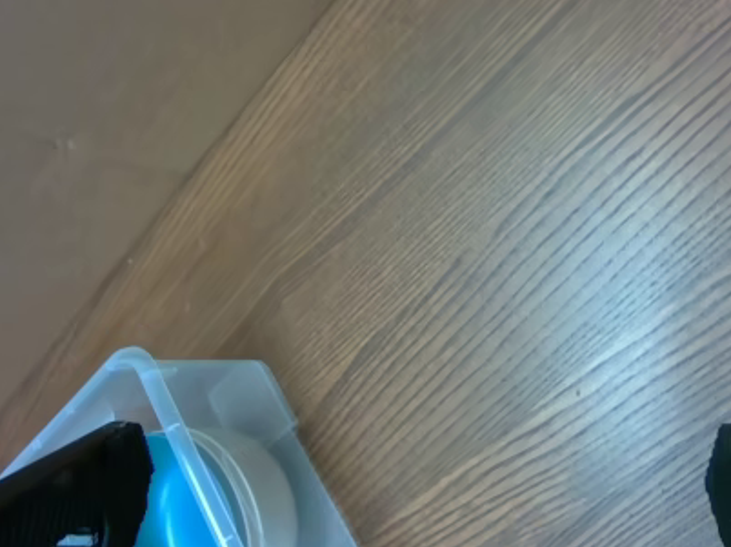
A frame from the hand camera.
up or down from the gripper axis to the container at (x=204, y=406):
down
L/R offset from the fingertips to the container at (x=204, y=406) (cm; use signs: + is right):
-17.7
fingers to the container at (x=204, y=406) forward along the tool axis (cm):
30.6
